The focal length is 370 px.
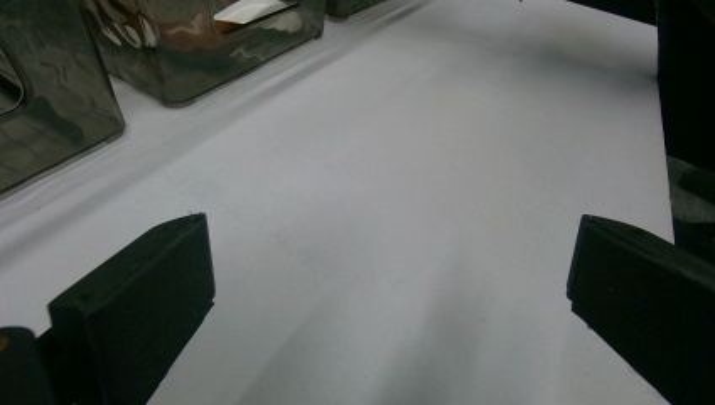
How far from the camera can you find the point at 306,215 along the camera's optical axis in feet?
0.55

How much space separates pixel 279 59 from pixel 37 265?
0.19 metres

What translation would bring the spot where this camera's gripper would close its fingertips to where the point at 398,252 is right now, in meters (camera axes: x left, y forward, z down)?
(-0.008, 0.047, 0.014)

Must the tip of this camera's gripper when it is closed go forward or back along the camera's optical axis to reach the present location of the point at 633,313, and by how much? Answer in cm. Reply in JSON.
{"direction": "back", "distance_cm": 4.4}

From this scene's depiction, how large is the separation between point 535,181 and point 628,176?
68 mm

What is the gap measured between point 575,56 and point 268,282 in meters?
0.36

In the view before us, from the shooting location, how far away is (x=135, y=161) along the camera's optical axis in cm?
17.4

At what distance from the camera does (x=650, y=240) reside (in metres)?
0.07

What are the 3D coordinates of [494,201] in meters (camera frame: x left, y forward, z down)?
(-0.072, 0.192, -0.001)

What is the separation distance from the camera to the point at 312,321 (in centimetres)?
13.4

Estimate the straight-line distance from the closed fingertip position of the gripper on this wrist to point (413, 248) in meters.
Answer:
0.05

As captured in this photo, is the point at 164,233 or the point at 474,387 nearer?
the point at 164,233

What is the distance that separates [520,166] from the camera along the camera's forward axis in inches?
8.50

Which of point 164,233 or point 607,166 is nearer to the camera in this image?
point 164,233

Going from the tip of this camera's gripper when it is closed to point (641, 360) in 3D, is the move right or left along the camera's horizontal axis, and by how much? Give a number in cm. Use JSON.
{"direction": "right", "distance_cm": 4.4}

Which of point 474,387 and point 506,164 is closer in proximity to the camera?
point 474,387

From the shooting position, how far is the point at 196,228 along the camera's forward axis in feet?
0.25

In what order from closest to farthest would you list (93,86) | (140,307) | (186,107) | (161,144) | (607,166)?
(140,307), (93,86), (161,144), (186,107), (607,166)

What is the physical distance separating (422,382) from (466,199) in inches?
3.80

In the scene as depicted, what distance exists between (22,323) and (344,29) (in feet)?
0.93

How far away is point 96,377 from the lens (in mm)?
53

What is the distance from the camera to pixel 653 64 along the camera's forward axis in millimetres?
359

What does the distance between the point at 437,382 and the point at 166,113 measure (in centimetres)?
18.9

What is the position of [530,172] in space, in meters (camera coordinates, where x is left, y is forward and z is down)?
(-0.101, 0.213, -0.017)

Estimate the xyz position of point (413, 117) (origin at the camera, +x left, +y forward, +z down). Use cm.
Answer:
(-3.6, 23.4, -5.5)

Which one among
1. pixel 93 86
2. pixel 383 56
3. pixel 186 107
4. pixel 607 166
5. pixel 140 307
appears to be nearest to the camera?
pixel 140 307

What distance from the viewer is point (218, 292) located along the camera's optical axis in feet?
0.45
